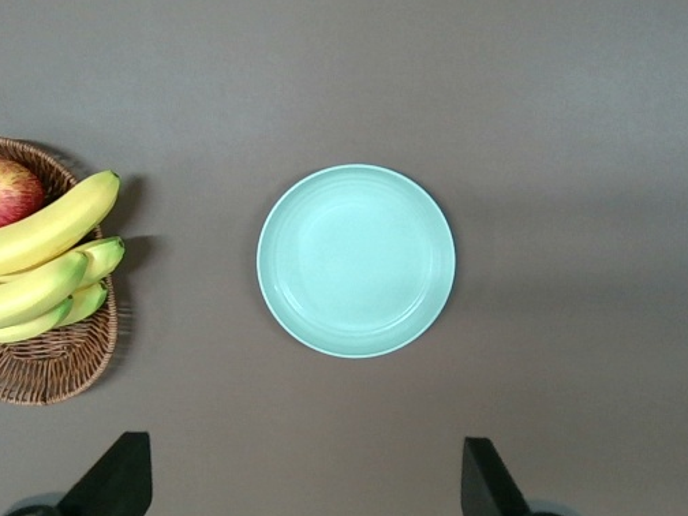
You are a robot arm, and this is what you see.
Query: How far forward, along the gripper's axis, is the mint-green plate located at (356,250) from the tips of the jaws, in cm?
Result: 39.2 cm
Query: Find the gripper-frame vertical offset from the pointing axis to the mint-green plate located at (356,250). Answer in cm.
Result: Up by 4.5 cm
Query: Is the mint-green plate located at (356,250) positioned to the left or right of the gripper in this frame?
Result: Right
